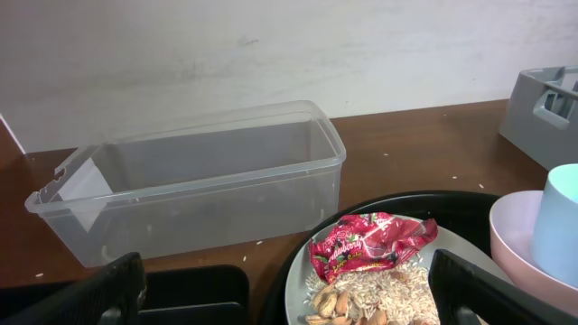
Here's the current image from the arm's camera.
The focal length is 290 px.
Q: Is it a move to the right to line the TCP up with the plate at (448, 242)? Yes or no?
A: Yes
Q: If we only count the gripper's forward direction, how far is the plate at (448, 242) from the fingertips? Roughly is fine.
A: 15 centimetres
